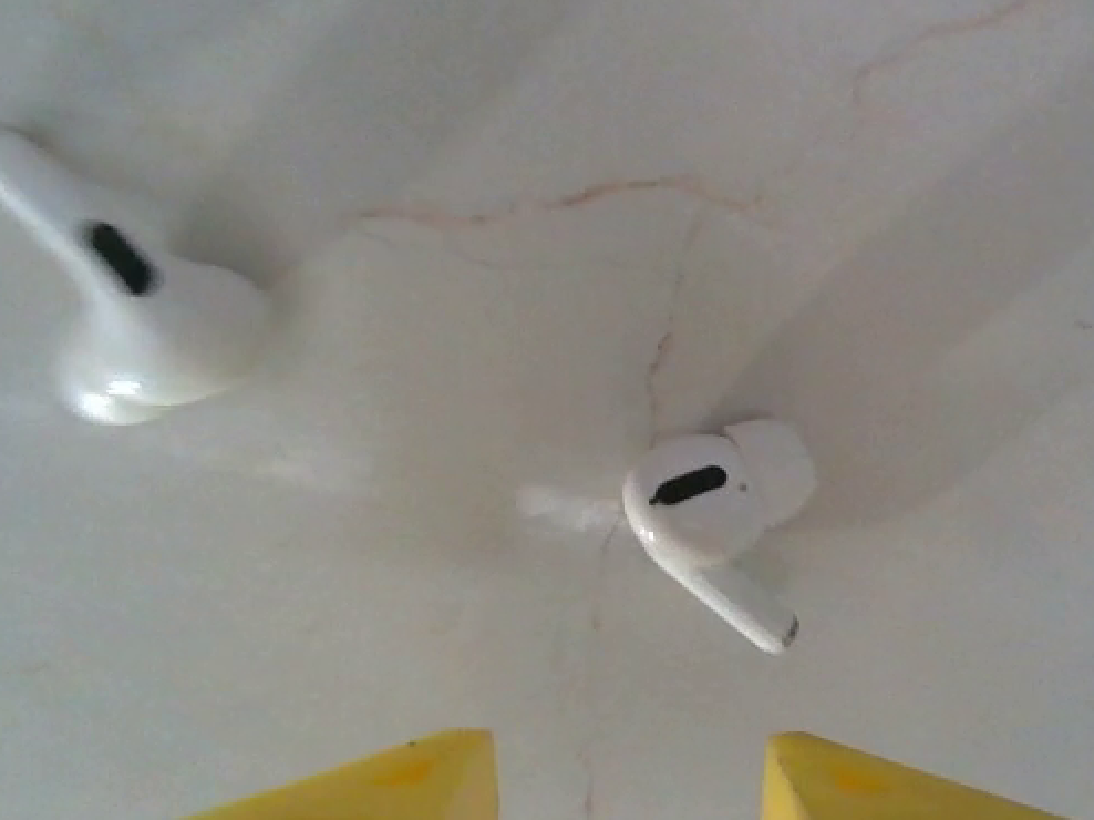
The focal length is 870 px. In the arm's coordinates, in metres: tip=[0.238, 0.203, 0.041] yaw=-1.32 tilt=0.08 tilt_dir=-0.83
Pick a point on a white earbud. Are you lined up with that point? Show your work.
White earbud: pixel (703, 495)
Where the gripper would land: (615, 626)
Gap right in the picture: about 0.011 m
Gap up in the picture: about 0.021 m
Picture right, in the arm's axes = (cos(yaw), sin(yaw)) = (cos(-1.32), sin(-1.32)) = (0.248, -0.969)
Picture up, in the arm's axes = (-sin(yaw), cos(yaw)) = (0.969, 0.248)
Move = gap right * picture right + gap up * picture up = 0.011 * (0.248, -0.969) + 0.021 * (0.969, 0.248) = (0.023, -0.005) m
Target = tip + move = (0.238, 0.203) + (0.023, -0.005) = (0.261, 0.198) m
Distance to move = sqrt(0.023^2 + (-0.005)^2) = 0.024 m
Lined up (within 0.02 m)? 0.024 >= 0.02, so no
